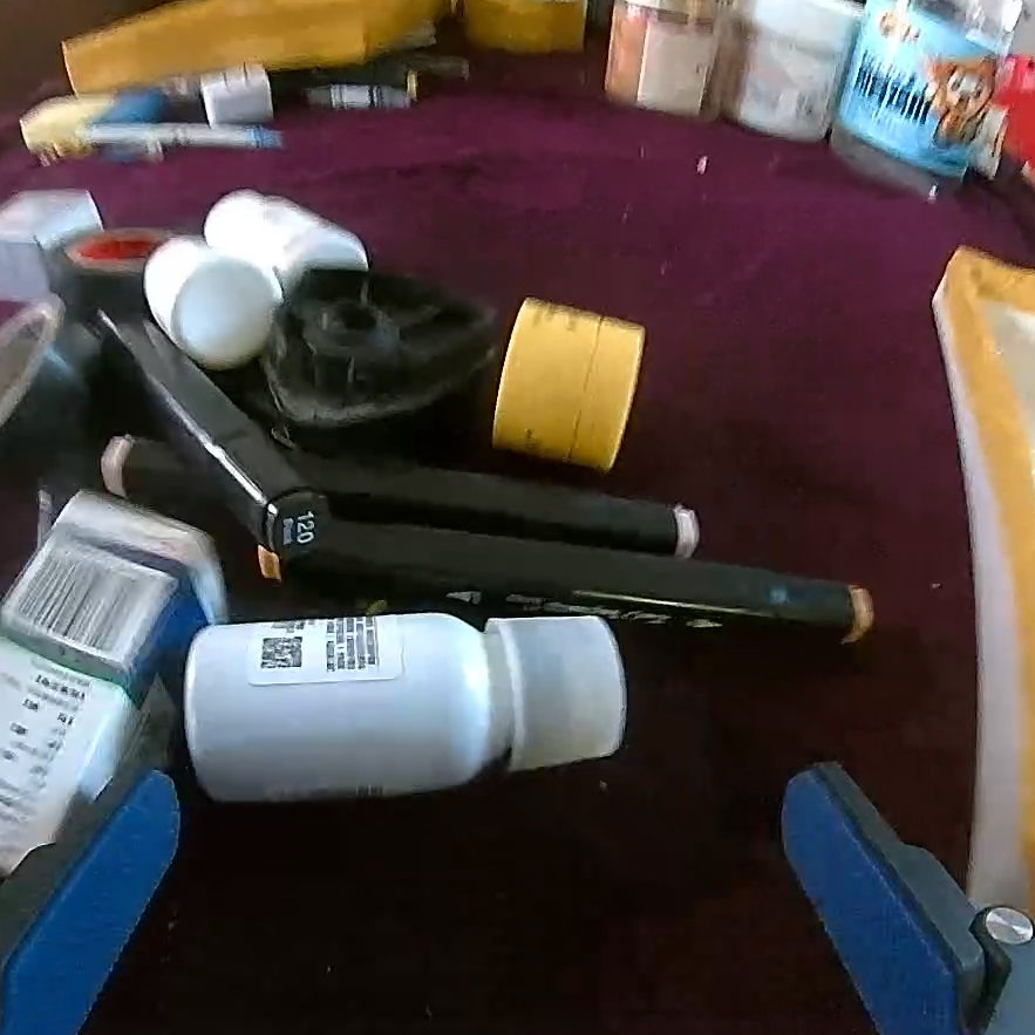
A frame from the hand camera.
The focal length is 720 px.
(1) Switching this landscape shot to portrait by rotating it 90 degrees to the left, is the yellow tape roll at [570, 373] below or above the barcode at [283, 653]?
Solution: above
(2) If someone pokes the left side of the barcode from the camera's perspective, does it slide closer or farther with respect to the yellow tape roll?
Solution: closer
